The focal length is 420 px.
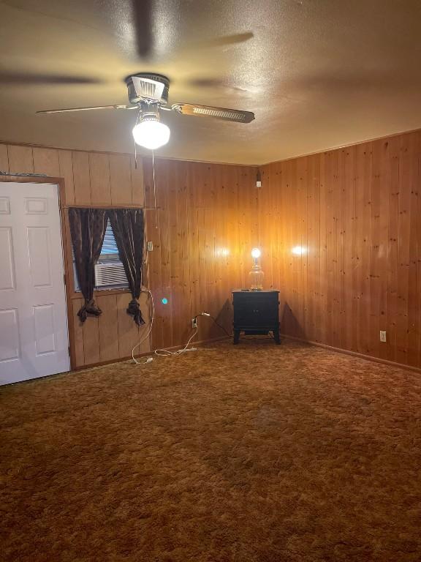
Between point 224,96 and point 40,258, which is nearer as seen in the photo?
point 224,96

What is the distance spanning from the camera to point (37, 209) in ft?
14.3

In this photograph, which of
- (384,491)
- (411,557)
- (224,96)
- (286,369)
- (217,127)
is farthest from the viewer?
(286,369)

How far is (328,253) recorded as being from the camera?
5141mm

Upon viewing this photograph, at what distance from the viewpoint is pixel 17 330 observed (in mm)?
4336

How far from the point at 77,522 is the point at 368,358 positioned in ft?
11.8

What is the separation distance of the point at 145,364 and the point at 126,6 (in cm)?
378

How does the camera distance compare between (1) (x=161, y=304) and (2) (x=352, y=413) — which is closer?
(2) (x=352, y=413)

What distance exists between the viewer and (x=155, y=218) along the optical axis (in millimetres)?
5168

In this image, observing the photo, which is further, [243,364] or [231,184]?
[231,184]

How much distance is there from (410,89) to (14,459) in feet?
12.2

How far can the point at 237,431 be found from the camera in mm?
3141

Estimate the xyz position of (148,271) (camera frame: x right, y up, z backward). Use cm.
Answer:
(-76, 12, -516)

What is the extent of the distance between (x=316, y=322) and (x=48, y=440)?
11.6 ft

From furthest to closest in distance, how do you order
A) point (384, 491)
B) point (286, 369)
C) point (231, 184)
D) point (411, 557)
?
1. point (231, 184)
2. point (286, 369)
3. point (384, 491)
4. point (411, 557)

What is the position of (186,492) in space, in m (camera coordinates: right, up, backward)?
(-0.14, -1.23, -2.42)

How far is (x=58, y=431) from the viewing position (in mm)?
3236

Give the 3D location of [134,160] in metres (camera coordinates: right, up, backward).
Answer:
(-0.91, 1.44, -4.99)

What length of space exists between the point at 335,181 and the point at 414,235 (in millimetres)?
1174

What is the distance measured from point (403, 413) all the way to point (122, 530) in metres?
2.36

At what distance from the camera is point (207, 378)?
4328mm

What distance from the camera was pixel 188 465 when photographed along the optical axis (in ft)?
8.87

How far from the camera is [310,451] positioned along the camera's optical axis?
2.82m
